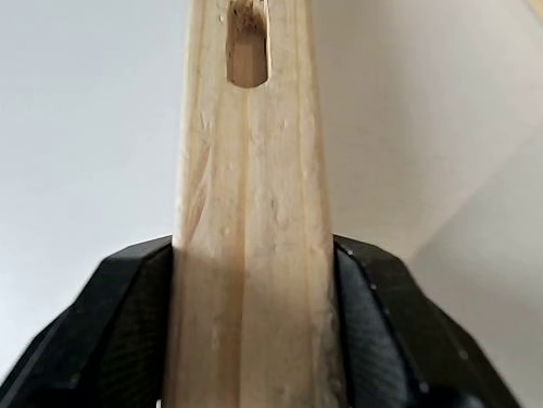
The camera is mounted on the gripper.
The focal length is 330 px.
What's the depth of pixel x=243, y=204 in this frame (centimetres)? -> 8.7 centimetres
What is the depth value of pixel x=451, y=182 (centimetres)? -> 12.9 centimetres
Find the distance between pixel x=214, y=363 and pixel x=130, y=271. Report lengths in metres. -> 0.027 metres
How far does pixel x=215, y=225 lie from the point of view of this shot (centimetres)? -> 8.4 centimetres
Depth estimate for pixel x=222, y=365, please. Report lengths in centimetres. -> 7.0 centimetres
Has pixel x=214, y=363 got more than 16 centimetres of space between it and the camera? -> no
